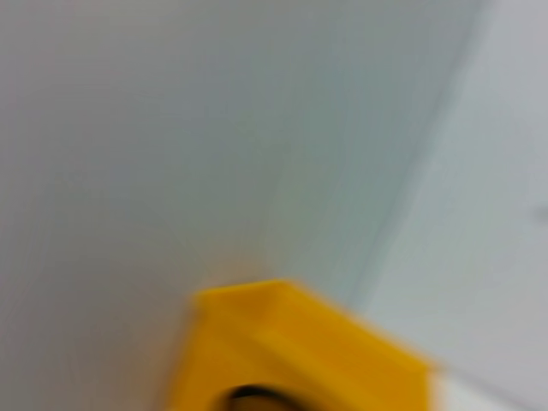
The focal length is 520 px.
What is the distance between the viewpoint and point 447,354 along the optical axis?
799 millimetres

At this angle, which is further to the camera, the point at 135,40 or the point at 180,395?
the point at 180,395

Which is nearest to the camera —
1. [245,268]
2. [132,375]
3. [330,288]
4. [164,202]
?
[164,202]

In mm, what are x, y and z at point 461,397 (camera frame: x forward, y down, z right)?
(740, 268, 271)

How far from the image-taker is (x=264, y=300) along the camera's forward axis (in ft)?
1.829

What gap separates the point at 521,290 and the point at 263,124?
50.4 centimetres

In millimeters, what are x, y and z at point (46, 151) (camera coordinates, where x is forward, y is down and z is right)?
(297, -31, -125)

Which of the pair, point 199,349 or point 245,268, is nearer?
point 199,349

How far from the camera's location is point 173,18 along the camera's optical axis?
333 mm

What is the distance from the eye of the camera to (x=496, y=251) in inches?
30.04

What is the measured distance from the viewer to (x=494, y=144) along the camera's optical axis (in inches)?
29.87

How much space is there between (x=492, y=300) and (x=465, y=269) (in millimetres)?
57

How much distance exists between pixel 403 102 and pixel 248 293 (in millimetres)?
353

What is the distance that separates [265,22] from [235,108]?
0.070 m

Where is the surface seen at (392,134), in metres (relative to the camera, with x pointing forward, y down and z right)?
(0.720, -0.100, 0.172)

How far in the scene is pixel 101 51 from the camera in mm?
301

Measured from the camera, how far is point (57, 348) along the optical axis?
362mm

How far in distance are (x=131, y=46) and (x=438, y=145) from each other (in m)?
0.587

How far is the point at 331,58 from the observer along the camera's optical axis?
509mm

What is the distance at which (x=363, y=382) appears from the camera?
50.3cm

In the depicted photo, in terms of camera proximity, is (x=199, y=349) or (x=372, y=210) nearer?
(x=199, y=349)

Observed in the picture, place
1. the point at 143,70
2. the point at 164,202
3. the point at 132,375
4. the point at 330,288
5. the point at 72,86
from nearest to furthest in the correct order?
the point at 72,86 → the point at 143,70 → the point at 164,202 → the point at 132,375 → the point at 330,288

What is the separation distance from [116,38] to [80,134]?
0.060 meters
